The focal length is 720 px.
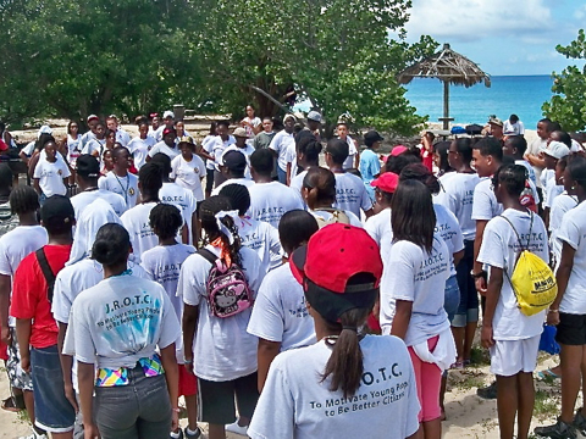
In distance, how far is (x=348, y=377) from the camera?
2.24 m

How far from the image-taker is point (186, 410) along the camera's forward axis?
19.0 ft

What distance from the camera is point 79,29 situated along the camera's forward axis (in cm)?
1946

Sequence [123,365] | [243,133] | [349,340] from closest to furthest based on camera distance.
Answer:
[349,340] < [123,365] < [243,133]

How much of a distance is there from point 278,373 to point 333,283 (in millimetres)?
333

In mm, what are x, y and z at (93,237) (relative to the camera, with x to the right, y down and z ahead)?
(-1454, 129, 5335)

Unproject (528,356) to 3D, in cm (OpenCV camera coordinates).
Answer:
(153, 89, 463)

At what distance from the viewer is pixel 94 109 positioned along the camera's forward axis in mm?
21433

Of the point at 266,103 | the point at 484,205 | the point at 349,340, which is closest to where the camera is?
the point at 349,340

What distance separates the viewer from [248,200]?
197 inches

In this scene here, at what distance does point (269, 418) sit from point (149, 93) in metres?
23.0

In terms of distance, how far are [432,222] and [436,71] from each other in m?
17.7

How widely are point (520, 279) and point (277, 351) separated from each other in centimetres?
169

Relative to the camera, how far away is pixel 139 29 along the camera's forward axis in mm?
20048

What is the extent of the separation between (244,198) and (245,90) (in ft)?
74.7

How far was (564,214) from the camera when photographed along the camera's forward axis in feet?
17.3

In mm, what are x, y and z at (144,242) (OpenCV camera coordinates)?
(-1181, 180, 5815)

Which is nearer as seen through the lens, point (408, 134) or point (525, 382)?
point (525, 382)

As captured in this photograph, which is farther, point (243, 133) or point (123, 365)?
point (243, 133)

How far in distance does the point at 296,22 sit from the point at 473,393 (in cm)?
1644

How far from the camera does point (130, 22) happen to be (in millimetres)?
20345

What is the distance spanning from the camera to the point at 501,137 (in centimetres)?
1109

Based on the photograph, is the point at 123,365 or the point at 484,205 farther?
the point at 484,205
